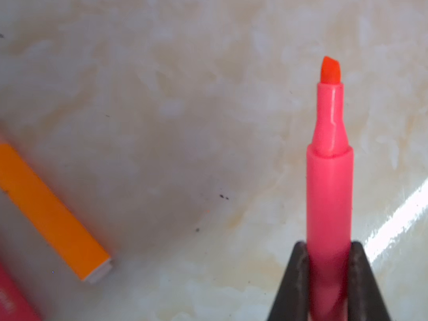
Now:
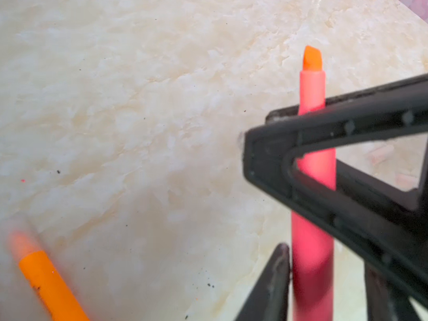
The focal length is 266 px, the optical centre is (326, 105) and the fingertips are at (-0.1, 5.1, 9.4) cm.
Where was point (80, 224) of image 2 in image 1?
[48, 110]
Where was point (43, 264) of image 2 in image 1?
[10, 162]
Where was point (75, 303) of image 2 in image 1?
[60, 207]
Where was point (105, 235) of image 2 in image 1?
[83, 127]
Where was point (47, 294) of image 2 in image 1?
[22, 199]
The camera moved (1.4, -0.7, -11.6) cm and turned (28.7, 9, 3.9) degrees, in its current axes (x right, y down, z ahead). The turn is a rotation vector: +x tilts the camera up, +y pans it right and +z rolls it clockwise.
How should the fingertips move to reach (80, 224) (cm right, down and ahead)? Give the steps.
Match in image 1: (48, 110)
Lens distortion: small
Corrected for the turn = (48, 110) rotated by (-28.7, -9, -3.9) degrees = (-127, 310)
Disparity in x = -127 - 80 = -207 px
Pixels from centre = -127 - 326 = -453 px
Depth = (focal length * move right - pixels from centre * move ahead) / disparity = (266 * 1.4 - (-453) * (-11.6)) / (-207) = (372.4 - 5254.8) / (-207) = -4882.4 / (-207) = 23.6 cm
Right of the camera: about -21.9 cm
Down from the camera: about 9.9 cm
Offset = (right, down, depth) - fingertips = (-21.9, 9.9, 23.6) - (-0.1, 5.1, 9.4) = (-21.8, 4.8, 14.2) cm
Would the fingertips close on that exact spot? no
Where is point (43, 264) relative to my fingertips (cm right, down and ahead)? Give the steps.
Match in image 1: (10, 162)
Lens distortion: small
Corrected for the turn = (10, 162) rotated by (-28.7, -9, -3.9) degrees = (-276, 435)
Disparity in x = -276 - 43 = -319 px
Pixels from centre = -276 - 326 = -602 px
Depth = (focal length * move right - pixels from centre * move ahead) / disparity = (266 * 1.4 - (-602) * (-11.6)) / (-319) = (372.4 - 6983.2) / (-319) = -6610.8 / (-319) = 20.7 cm
Right of the camera: about -22.2 cm
Down from the camera: about 11.6 cm
Offset = (right, down, depth) - fingertips = (-22.2, 11.6, 20.7) - (-0.1, 5.1, 9.4) = (-22.1, 6.5, 11.3) cm
Would the fingertips close on that exact spot? no
